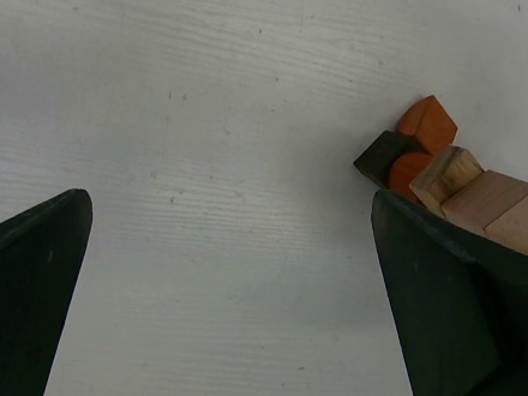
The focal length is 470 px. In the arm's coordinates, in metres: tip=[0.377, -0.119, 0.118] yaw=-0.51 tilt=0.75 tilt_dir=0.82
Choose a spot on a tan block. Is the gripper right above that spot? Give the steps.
Tan block: at (493, 192)
Spot straight below the gripper: (189, 165)
Offset right in the image: about 0.124 m
Offset up in the image: about -0.003 m
Image right, in the arm's axes = (cos(yaw), sin(yaw)) = (cos(-0.51), sin(-0.51)) = (0.873, -0.488)
Image up, in the arm's axes = (-sin(yaw), cos(yaw)) = (0.488, 0.873)
Move = offset right * image right + offset up * image up = 0.124 * (0.873, -0.488) + (-0.003) * (0.488, 0.873) = (0.107, -0.063) m
New position = tip + move = (0.377, -0.119) + (0.107, -0.063) = (0.484, -0.182) m
Distance to move = sqrt(0.107^2 + (-0.063)^2) = 0.124 m
Lined up (within 0.02 m)? 0.124 >= 0.02, so no
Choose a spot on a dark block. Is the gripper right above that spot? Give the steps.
Dark block: at (377, 160)
Spot straight below the gripper: (189, 165)
Offset right in the image: about 0.106 m
Offset up in the image: about 0.002 m
Image right, in the arm's axes = (cos(yaw), sin(yaw)) = (cos(-0.51), sin(-0.51)) = (0.873, -0.488)
Image up, in the arm's axes = (-sin(yaw), cos(yaw)) = (0.488, 0.873)
Move = offset right * image right + offset up * image up = 0.106 * (0.873, -0.488) + 0.002 * (0.488, 0.873) = (0.094, -0.050) m
New position = tip + move = (0.377, -0.119) + (0.094, -0.050) = (0.471, -0.169) m
Distance to move = sqrt(0.094^2 + (-0.050)^2) = 0.106 m
Lined up (within 0.02 m)? 0.106 >= 0.02, so no
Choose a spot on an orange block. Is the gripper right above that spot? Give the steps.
Orange block: at (427, 123)
Spot straight below the gripper: (189, 165)
Offset right in the image: about 0.137 m
Offset up in the image: about 0.023 m
Image right, in the arm's axes = (cos(yaw), sin(yaw)) = (cos(-0.51), sin(-0.51)) = (0.873, -0.488)
Image up, in the arm's axes = (-sin(yaw), cos(yaw)) = (0.488, 0.873)
Move = offset right * image right + offset up * image up = 0.137 * (0.873, -0.488) + 0.023 * (0.488, 0.873) = (0.131, -0.047) m
New position = tip + move = (0.377, -0.119) + (0.131, -0.047) = (0.508, -0.166) m
Distance to move = sqrt(0.131^2 + (-0.047)^2) = 0.139 m
Lined up (within 0.02 m)? 0.139 >= 0.02, so no
